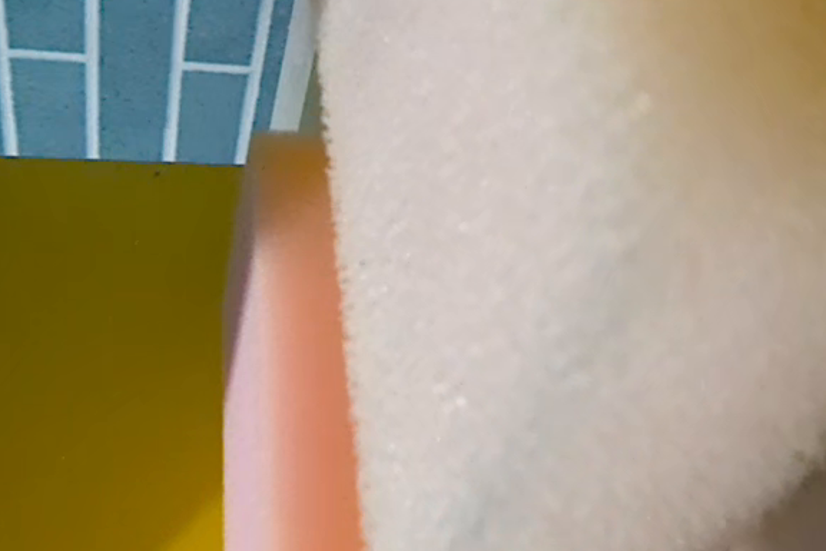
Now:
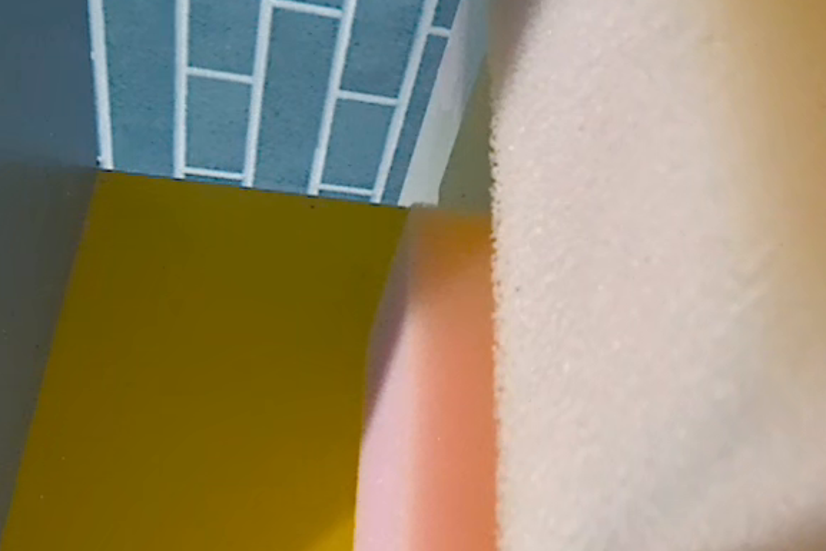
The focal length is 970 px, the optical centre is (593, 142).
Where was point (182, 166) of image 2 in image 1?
[11, 155]
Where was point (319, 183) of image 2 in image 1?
[171, 162]
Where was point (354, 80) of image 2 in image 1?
[200, 50]
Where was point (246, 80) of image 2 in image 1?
[78, 59]
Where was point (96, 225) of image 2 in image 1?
out of view
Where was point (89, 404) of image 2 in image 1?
out of view
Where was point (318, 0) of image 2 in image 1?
out of view
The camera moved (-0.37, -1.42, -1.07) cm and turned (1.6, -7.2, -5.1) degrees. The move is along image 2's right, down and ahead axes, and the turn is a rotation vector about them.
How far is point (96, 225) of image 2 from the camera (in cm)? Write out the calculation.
In image 1: out of view, so can't triangulate
Estimated depth ~ 33.2 cm
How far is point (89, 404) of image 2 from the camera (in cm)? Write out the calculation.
In image 1: out of view, so can't triangulate
Estimated depth ~ 29.8 cm
